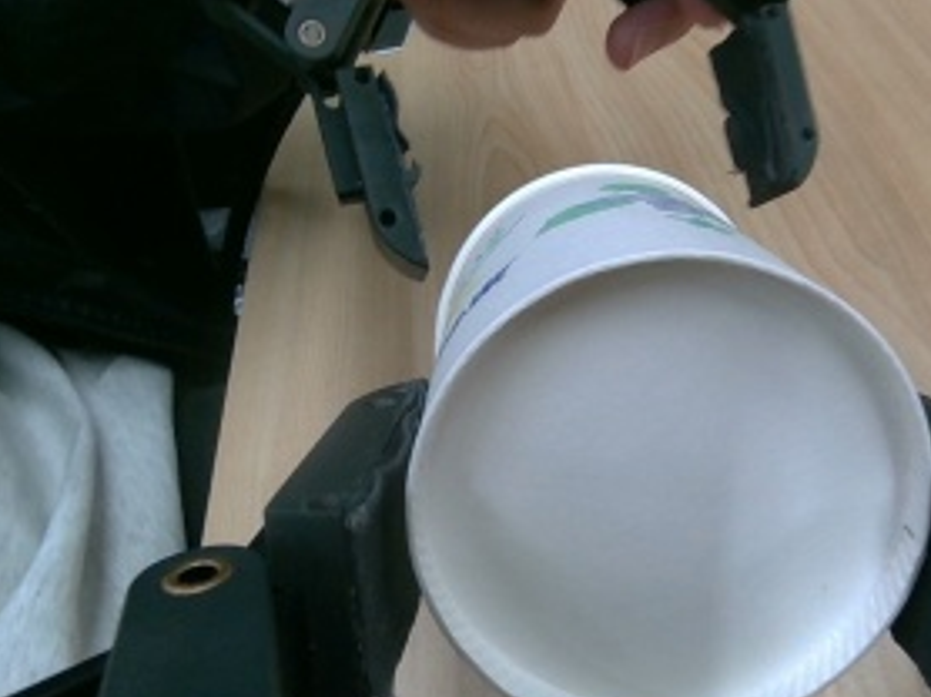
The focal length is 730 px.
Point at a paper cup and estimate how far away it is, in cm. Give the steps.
Position in the image: (671, 484)
Endpoints: (492, 678), (795, 277)
Apparent span = sqrt((795 - 492)**2 + (678 - 277)**2) = 503 px
Real span ~ 5.2 cm
Distance from the camera = focal length * real span / apparent span = 730 * 5.2 / 503 = 7.5 cm
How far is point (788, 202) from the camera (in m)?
0.290
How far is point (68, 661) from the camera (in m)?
0.201
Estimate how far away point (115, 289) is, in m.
0.333
